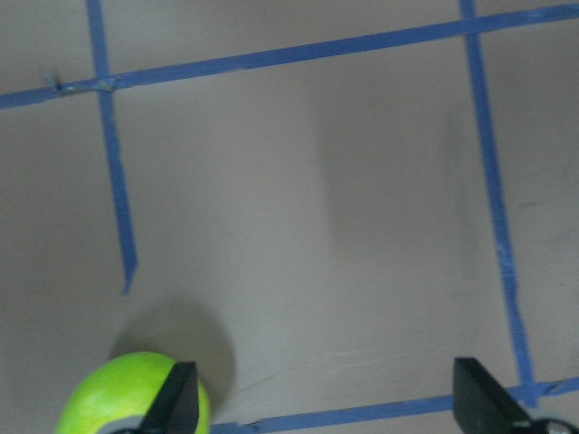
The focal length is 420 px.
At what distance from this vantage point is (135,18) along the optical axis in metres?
0.277

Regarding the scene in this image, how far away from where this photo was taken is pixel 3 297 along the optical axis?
28.2cm

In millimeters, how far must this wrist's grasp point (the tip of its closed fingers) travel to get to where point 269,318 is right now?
119

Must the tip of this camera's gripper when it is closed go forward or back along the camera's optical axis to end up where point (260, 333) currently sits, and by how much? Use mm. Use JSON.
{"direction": "forward", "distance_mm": 116}

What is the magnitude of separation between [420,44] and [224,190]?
0.157 m

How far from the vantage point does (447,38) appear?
27.0 centimetres

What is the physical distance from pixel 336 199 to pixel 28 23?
23.7 centimetres

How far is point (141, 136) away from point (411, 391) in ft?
0.795

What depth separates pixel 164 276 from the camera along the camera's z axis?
0.912 ft

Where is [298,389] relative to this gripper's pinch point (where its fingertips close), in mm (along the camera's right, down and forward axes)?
(-7, 55, 115)

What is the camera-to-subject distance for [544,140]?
26.8cm

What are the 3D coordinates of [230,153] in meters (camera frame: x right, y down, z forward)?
(-0.040, -0.042, 0.276)

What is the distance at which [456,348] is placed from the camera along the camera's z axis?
27.1 cm

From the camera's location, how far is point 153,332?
0.279 m

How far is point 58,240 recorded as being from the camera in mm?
280

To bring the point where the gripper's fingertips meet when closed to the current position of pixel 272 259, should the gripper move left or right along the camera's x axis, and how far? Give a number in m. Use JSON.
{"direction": "left", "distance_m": 0.024}

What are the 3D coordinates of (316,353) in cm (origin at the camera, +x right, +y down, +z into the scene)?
(1.6, 8.9, 27.5)

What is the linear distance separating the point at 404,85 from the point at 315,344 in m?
0.178

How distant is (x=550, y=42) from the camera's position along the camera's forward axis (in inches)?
10.54

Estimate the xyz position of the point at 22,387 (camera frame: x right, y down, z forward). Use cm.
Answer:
(-18.2, 11.5, 28.2)

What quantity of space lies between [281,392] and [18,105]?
0.259 m

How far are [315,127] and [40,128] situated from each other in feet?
0.601
